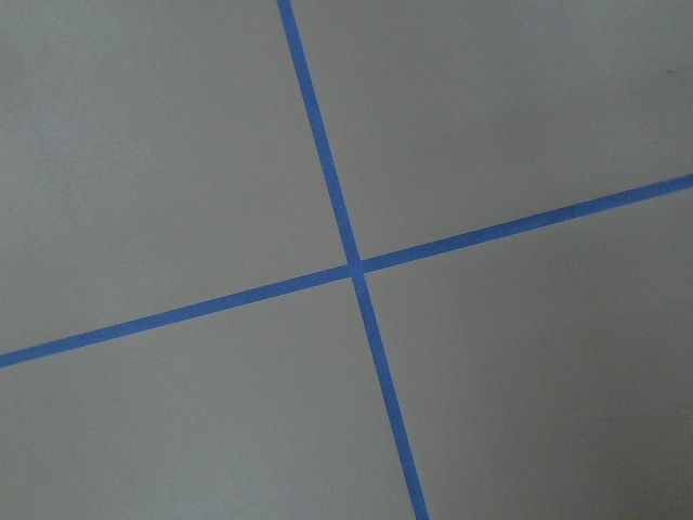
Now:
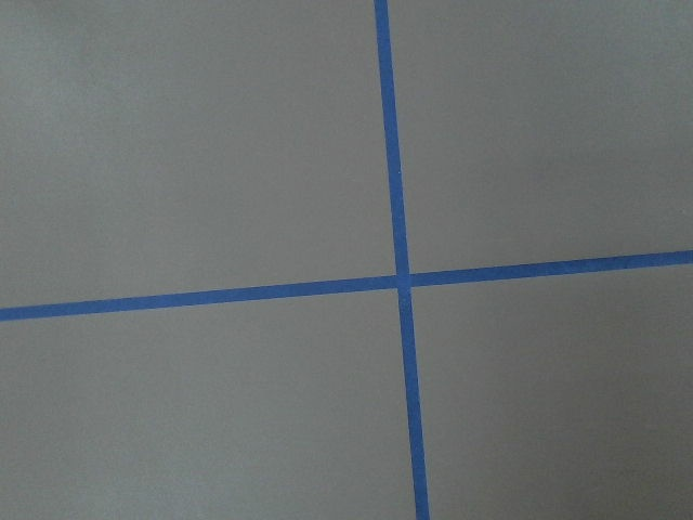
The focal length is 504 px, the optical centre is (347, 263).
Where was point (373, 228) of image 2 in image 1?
[317, 222]
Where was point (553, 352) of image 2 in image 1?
[515, 313]
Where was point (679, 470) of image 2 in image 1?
[660, 408]
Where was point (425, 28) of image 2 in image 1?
[333, 16]
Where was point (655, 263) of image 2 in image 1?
[600, 208]
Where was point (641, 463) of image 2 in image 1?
[621, 407]
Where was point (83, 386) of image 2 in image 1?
[64, 425]
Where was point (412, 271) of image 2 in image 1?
[362, 257]
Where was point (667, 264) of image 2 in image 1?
[612, 207]
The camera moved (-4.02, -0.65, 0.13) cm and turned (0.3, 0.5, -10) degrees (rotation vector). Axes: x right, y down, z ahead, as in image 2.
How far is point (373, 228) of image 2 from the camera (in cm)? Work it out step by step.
In image 1: (317, 222)
Lens distortion: small
Corrected for the turn = (317, 222) rotated by (-0.3, -0.5, 10) degrees = (320, 220)
Shift in x = 320 − 373 = -53 px
Pixels from centre = 320 − 347 = -27 px
Depth = (focal length × move right − pixels from centre × move ahead) ÷ shift = (504 × (-4.02) − (-27) × 0.13) ÷ (-53) = (-2026.08 − (-3.51)) ÷ (-53) = -2022.57 ÷ (-53) = 38.2 cm
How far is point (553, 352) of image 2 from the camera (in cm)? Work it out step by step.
In image 1: (515, 313)
Lens distortion: small
Corrected for the turn = (515, 313) rotated by (-0.3, -0.5, 10) degrees = (499, 343)
Shift in x = 499 − 553 = -54 px
Pixels from centre = 499 − 347 = 152 px
Depth = (focal length × move right − pixels from centre × move ahead) ÷ shift = (504 × (-4.02) − 152 × 0.13) ÷ (-54) = (-2026.08 − 19.76) ÷ (-54) = -2045.84 ÷ (-54) = 37.9 cm
